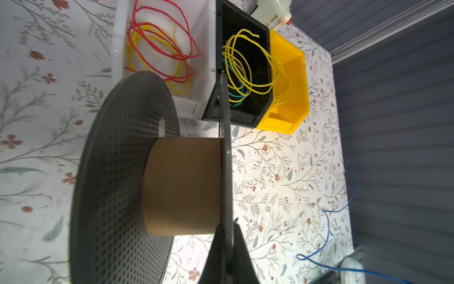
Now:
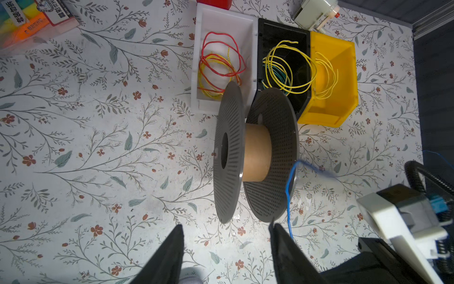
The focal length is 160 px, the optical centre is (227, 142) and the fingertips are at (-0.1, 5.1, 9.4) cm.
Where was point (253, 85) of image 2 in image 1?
[211, 75]
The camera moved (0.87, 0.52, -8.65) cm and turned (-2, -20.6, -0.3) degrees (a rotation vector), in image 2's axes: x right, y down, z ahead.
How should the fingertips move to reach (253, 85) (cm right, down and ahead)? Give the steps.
In image 1: (211, 75)
Lens distortion: small
With the camera's turn undone = (211, 75) rotated by (2, 20.6, 0.3) degrees = (270, 66)
Disparity in y = 66 - 85 = -19 px
Pixels from centre = 66 - 142 = -76 px
Depth = (focal length * move down - pixels from centre * move ahead) / disparity = (160 * 0.52 - (-76) * (-8.65)) / (-19) = (83.2 - 657.4) / (-19) = -574.2 / (-19) = 30.2 cm
Right of the camera: about 5.0 cm
Down from the camera: about -10.1 cm
Offset = (right, down, depth) - fingertips = (5.0, -10.1, 30.2) - (-0.1, 5.1, 9.4) = (5.1, -15.2, 20.8) cm
Would the fingertips close on that exact spot? no
